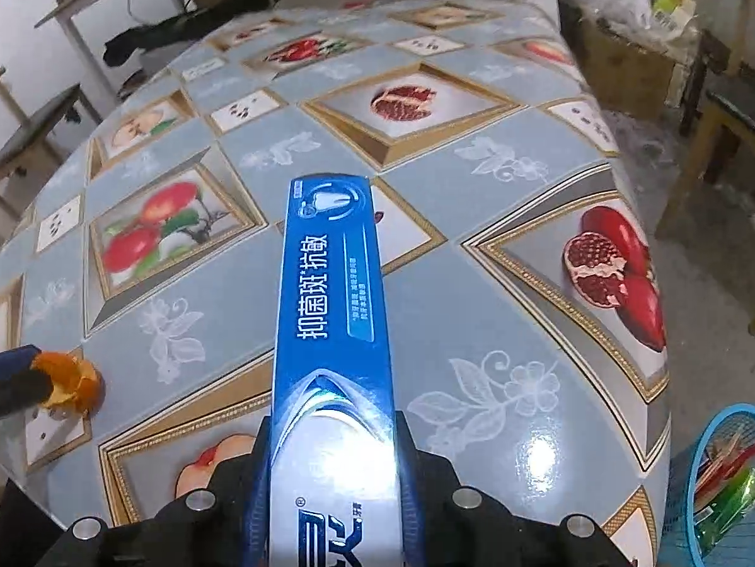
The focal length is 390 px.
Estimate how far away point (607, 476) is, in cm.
10.8
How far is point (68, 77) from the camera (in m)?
1.045
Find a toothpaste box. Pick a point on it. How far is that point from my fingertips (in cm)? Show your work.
Where the fingertips would meet: pixel (332, 440), depth ≈ 12.9 cm
Toothpaste box: pixel (335, 561), depth ≈ 7.9 cm
Ahead = object depth - fingertip depth = 7.9 - 12.9 = -5.0 cm
Right of the fingertips ≈ 0.0 cm
Down from the fingertips ≈ 1.6 cm
Straight-line distance = sqrt(ahead^2 + right^2 + down^2) = sqrt((-5.0)^2 + 0.0^2 + 1.6^2) = 5.2 cm
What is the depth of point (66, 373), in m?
0.175
